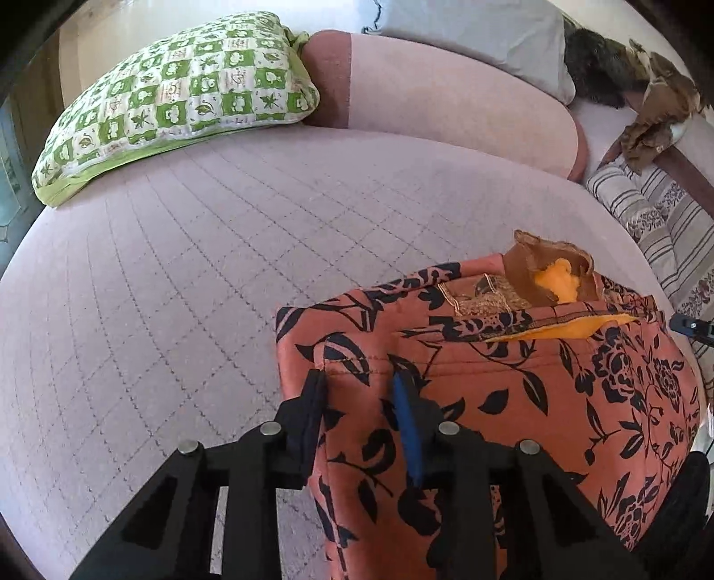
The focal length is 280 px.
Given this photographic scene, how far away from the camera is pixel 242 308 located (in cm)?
16.3

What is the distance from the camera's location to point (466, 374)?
132 millimetres

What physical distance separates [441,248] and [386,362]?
157 millimetres

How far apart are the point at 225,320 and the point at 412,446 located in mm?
132

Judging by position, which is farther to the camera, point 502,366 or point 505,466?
point 502,366

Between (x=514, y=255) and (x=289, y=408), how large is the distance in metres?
0.215

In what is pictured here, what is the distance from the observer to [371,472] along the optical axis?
0.306 ft

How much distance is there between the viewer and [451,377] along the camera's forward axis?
5.10 inches

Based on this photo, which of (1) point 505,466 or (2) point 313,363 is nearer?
(1) point 505,466

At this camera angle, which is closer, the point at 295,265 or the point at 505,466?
the point at 505,466

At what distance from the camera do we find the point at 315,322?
0.149m

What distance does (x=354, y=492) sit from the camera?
0.288 ft

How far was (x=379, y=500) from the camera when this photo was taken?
3.44 inches

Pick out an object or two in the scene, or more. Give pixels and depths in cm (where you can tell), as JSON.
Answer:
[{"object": "grey cushion", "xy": [469, 31]}, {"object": "pale pink sofa seat", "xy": [178, 290], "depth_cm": 15.9}, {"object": "green checked pillow", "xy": [178, 98]}, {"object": "pink bolster", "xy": [446, 103]}]

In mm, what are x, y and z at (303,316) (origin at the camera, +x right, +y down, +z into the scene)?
(-30, 6, 152)

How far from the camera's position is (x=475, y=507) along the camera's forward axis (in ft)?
0.154

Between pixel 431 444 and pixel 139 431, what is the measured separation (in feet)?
0.493

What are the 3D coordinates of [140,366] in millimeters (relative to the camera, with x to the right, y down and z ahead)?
(-131, 37, 125)
